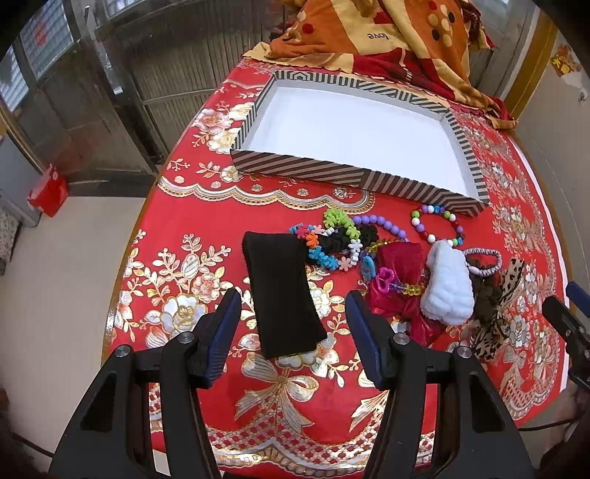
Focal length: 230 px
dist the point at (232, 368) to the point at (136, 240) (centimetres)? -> 16.9 centimetres
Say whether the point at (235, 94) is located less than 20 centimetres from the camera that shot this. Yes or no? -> no
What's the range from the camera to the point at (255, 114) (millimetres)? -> 275 millimetres
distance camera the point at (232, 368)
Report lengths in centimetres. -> 17.4 centimetres
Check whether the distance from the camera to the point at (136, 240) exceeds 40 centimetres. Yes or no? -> no
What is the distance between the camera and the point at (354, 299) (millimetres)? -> 107 millimetres
